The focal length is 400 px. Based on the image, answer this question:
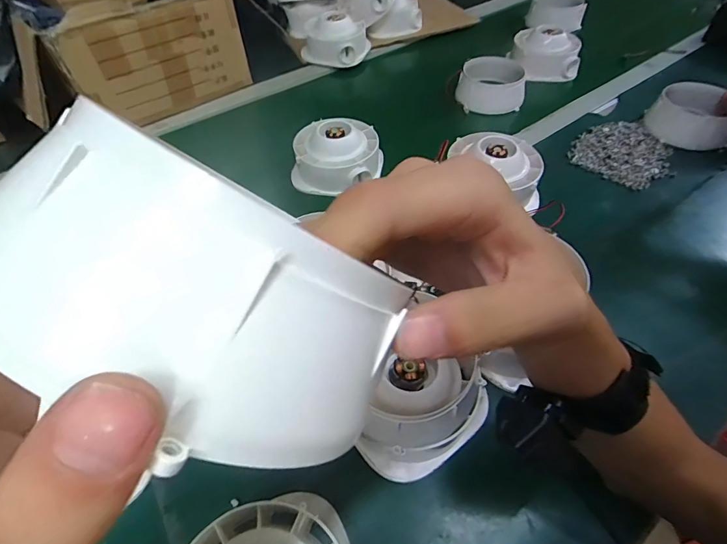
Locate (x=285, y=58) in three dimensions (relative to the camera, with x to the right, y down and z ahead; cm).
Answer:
(-16.2, -44.6, 83.2)

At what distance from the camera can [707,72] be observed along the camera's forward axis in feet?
2.459

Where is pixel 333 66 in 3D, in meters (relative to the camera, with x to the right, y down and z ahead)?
(-0.061, -0.426, 0.828)

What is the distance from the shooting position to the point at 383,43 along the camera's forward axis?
35.82 inches

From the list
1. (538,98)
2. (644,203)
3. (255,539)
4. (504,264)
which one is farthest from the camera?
(538,98)

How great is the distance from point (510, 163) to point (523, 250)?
44.5 cm

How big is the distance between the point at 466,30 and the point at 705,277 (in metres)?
0.783

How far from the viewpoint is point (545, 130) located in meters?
0.685

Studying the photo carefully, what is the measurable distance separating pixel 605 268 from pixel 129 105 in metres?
0.814

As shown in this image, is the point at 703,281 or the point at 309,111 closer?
the point at 703,281

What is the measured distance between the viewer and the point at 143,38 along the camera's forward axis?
2.050 feet

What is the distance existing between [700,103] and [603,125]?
133 mm

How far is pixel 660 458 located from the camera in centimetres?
25.5

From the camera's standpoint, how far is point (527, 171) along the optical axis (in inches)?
21.36

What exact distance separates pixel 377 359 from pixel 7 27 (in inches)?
31.71

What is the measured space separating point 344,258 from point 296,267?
11 millimetres

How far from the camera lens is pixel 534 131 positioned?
68.2cm

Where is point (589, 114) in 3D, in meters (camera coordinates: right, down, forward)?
(0.399, -0.279, 0.698)

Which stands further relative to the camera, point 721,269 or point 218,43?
point 218,43

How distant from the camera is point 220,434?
80mm

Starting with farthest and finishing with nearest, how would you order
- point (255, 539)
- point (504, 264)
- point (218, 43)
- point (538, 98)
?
point (538, 98)
point (218, 43)
point (255, 539)
point (504, 264)

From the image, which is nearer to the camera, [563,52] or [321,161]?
[321,161]

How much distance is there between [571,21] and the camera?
907 mm
